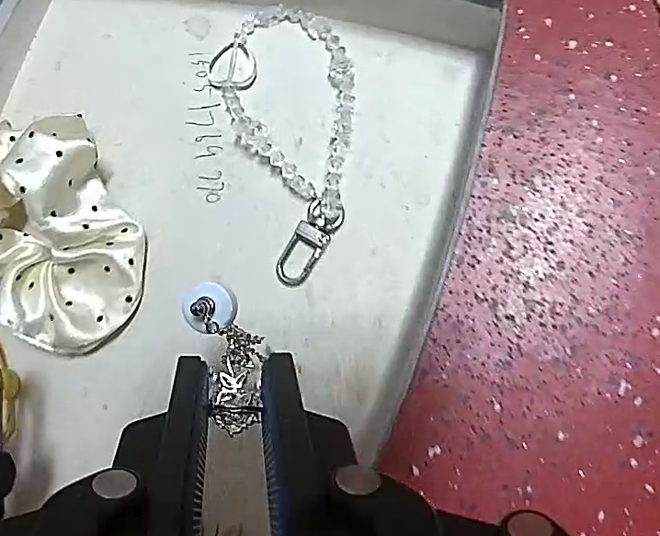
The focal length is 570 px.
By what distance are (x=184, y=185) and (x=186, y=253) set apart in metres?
0.026

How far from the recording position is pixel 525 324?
18.2 cm

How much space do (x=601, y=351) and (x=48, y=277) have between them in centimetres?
19.5

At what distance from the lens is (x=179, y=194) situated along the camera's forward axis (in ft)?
0.658

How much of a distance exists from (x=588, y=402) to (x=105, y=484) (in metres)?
0.158

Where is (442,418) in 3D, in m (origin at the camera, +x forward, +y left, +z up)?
(0.182, -0.038, -0.050)

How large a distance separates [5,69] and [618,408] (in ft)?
0.937

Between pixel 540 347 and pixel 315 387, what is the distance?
77mm

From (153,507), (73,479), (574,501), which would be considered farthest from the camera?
(73,479)

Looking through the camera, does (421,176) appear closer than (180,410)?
No

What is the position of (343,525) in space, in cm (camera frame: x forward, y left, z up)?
(7.7, -0.3, -3.8)

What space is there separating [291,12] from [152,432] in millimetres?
167

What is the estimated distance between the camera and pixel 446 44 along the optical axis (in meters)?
0.193

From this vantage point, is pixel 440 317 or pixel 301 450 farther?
pixel 440 317

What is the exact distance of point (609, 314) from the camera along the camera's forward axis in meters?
0.178

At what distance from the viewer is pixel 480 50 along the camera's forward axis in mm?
189

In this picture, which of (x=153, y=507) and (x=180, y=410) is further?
(x=180, y=410)

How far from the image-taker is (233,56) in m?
0.204

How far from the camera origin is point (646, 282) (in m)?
0.177

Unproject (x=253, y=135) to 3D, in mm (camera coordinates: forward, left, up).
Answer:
(199, 27, 48)

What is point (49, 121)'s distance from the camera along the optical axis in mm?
175

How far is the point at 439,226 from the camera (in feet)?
0.614

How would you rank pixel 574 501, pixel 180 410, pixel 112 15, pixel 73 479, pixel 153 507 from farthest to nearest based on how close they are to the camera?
pixel 112 15 > pixel 73 479 > pixel 574 501 > pixel 180 410 > pixel 153 507
